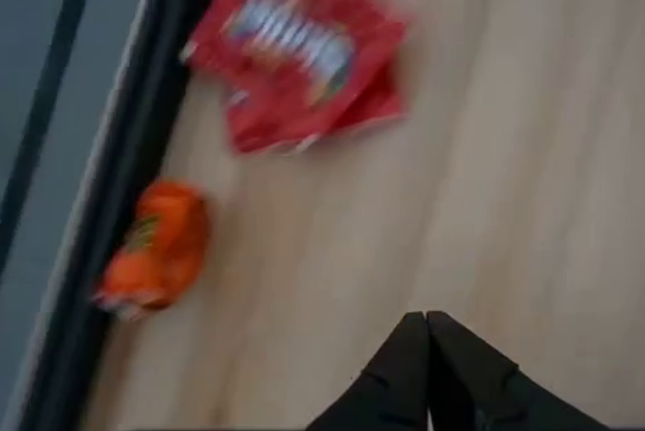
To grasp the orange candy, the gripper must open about 1.3 inches.
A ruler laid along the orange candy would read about 2.4 inches.
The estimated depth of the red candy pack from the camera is 7.5 inches.
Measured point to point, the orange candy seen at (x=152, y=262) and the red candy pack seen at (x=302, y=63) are 4.1 inches apart.
